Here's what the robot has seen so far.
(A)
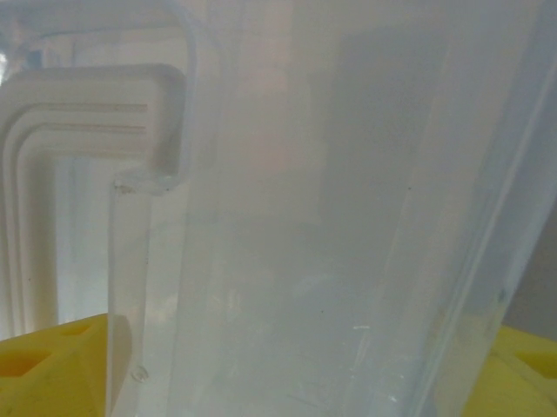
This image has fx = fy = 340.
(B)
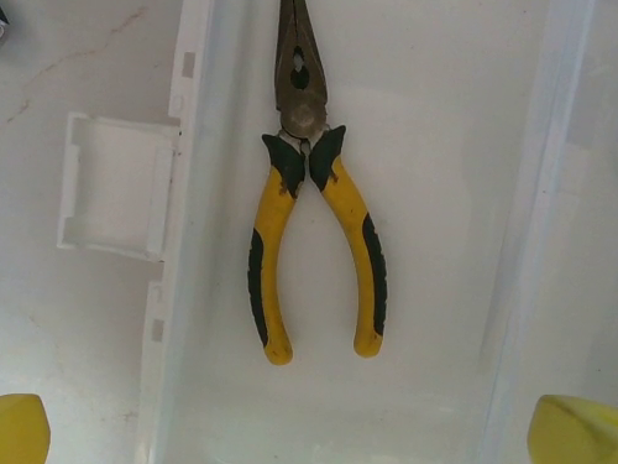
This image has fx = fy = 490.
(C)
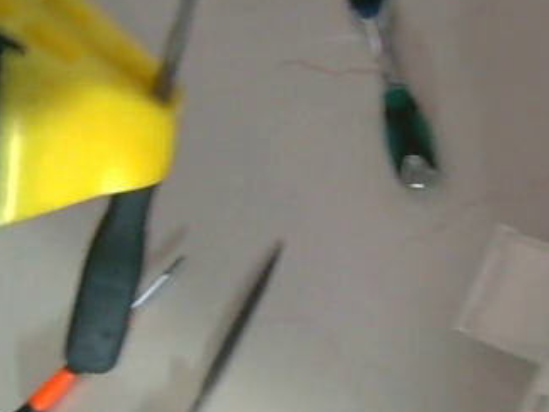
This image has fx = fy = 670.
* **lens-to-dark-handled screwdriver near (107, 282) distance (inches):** 6.3
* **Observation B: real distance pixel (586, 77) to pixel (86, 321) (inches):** 9.5
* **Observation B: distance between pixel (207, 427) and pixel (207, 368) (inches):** 1.1
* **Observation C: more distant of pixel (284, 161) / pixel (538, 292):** pixel (284, 161)
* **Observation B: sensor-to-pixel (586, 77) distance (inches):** 8.1
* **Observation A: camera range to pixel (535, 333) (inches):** 4.6
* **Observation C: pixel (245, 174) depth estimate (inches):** 16.0
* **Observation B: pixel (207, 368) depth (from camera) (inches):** 8.6
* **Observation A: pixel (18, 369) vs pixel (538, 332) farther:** pixel (538, 332)
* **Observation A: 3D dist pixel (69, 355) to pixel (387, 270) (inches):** 5.7
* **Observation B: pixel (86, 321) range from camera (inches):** 8.6
